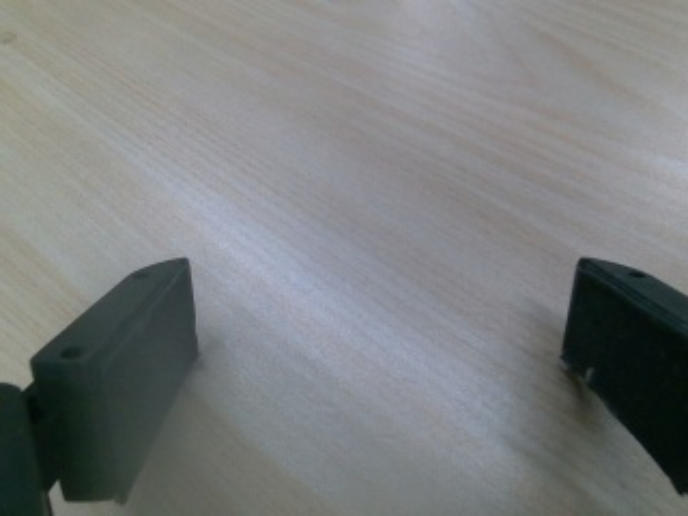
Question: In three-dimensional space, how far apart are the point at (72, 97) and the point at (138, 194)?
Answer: 46mm

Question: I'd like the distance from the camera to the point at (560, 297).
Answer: 111mm

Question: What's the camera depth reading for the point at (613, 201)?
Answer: 124mm

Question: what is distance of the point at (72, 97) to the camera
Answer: 141mm

